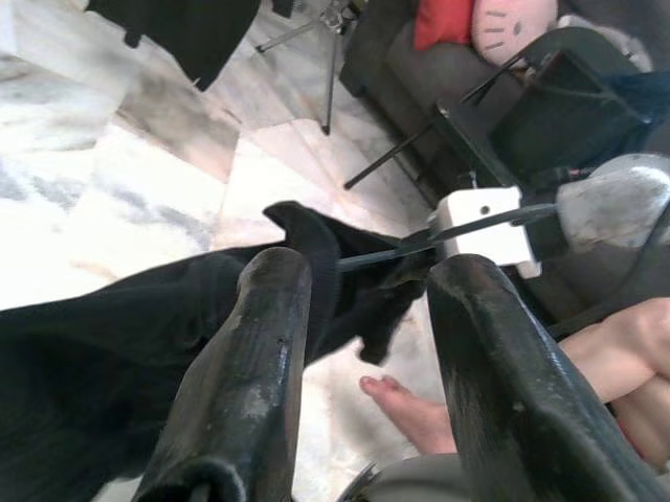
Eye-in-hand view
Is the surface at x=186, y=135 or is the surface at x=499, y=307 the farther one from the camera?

The surface at x=186, y=135.

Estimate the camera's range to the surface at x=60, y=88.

38.3 inches.

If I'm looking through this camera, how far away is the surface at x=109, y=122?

39.0 inches.

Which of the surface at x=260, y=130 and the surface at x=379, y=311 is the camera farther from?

The surface at x=260, y=130.

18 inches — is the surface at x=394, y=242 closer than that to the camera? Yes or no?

Yes.

